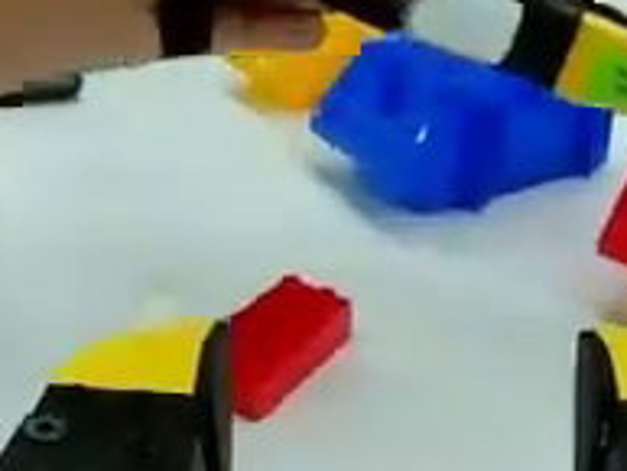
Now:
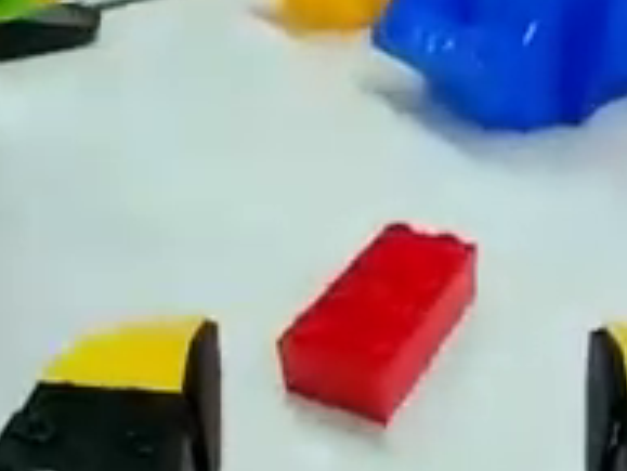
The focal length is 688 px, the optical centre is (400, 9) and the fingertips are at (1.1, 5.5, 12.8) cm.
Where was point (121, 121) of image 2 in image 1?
[95, 170]
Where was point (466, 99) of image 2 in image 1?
[376, 180]
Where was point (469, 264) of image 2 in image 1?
[343, 315]
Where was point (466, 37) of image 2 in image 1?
[383, 127]
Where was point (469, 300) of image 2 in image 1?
[343, 343]
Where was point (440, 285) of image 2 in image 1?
[315, 328]
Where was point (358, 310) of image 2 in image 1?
[249, 339]
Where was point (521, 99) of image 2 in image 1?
[424, 184]
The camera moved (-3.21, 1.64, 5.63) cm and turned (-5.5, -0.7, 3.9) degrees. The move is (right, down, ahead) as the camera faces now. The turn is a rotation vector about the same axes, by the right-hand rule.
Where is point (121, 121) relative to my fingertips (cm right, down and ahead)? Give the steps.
Match in image 1: (95, 170)
Lens distortion: too large to triangulate
Depth ≈ 33.9 cm
Right of the camera ≈ -14.7 cm
Down from the camera ≈ 6.0 cm
From the fingertips = (right, down, depth) − fingertips = (-14.7, 6.0, 33.9) − (1.1, 5.5, 12.8) = (-15.8, 0.5, 21.1) cm
Is that point where the fingertips would close? no
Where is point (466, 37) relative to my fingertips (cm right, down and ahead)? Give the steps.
Match in image 1: (383, 127)
Lens distortion: small
Without the rotation = (383, 127) rotated by (5.5, 0.7, -3.9) degrees = (397, 61)
Parallax in x = 397 − 466 = -69 px
Pixels from centre = 397 − 400 = -3 px
Depth = (focal length × move right − pixels from centre × move ahead) ÷ parallax = (688 × (-3.21) − (-3) × 5.63) ÷ (-69) = (-2208.48 − (-16.89)) ÷ (-69) = -2191.59 ÷ (-69) = 31.8 cm
Right of the camera = (x − centre x) × depth ÷ focal length = (466 − 400) × 31.8 ÷ 688 = 3.1 cm
Down from the camera = (y − centre y) × depth ÷ focal length = (37 − 9) × 31.8 ÷ 688 = 1.3 cm
From the fingertips = (right, down, depth) − fingertips = (3.1, 1.3, 31.8) − (1.1, 5.5, 12.8) = (2.0, -4.2, 19.0) cm
Is that point where the fingertips would close? no
